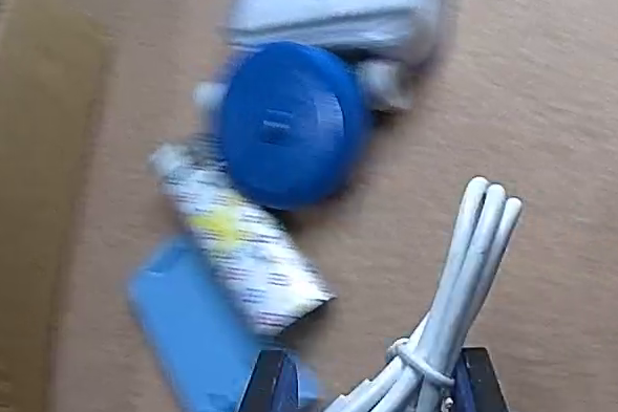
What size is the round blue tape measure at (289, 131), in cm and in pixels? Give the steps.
Physical span: about 4.9 cm
Edge pixels: (264, 205), (318, 48)
Span in the image = sqrt((318 - 264)^2 + (205 - 48)^2) = 166 px
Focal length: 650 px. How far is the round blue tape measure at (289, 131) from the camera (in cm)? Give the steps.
Distance = focal length * physical span / span in the image = 650 * 4.9 / 166 = 19.2 cm
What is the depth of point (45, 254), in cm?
22.1
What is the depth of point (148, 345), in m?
0.20
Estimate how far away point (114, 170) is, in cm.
24.3
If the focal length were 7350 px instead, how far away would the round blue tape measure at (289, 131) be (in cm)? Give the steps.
Distance = focal length * physical span / span in the image = 7350 * 4.9 / 166 = 217.0 cm
